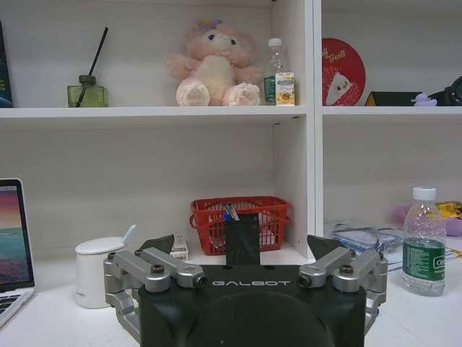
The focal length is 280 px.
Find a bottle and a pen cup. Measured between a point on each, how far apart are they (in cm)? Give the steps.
Bottle: pixel (423, 246), depth ≈ 45.9 cm
Pen cup: pixel (242, 238), depth ≈ 57.3 cm
Gap across the image ≈ 29.0 cm
Depth gap = 57.3 - 45.9 = 11.4 cm
Straight-line distance = √(gap across the image² + depth gap²) = √(29.0² + 11.4²) = 31.2 cm
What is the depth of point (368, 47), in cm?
88.2
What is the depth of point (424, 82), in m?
0.924
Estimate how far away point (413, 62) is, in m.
0.912
